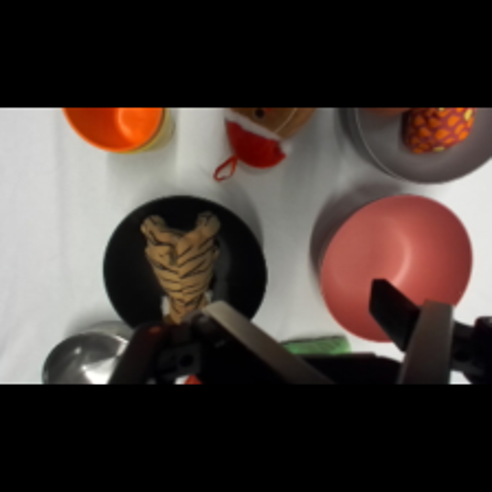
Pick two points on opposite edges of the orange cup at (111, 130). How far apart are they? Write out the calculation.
True size ≈ 7.7 cm
Edge pixels: (75, 130), (161, 130)
Size in the image = 161 - 75 = 86 px
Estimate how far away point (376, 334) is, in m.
0.323
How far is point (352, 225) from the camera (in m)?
0.344
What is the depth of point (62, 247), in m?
0.336
